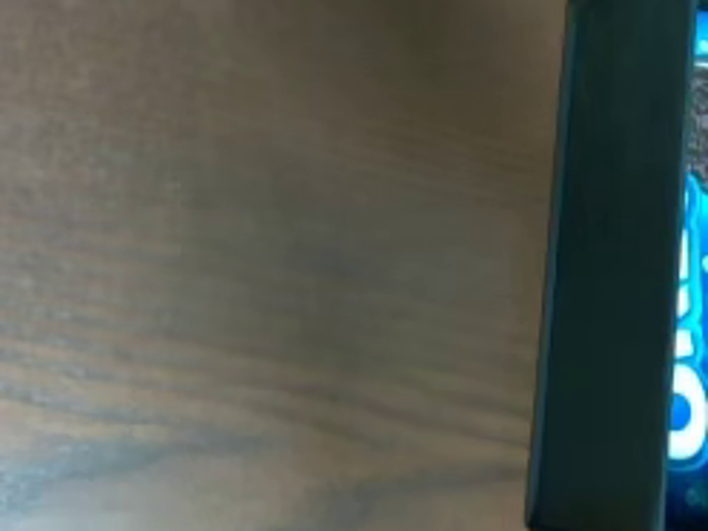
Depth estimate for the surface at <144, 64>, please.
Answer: 30cm
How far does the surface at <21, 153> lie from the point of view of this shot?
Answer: 29cm
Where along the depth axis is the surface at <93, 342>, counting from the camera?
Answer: 28cm
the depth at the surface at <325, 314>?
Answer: 29cm
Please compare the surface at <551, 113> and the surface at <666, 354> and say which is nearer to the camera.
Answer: the surface at <666, 354>
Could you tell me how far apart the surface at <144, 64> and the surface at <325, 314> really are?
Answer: 9cm
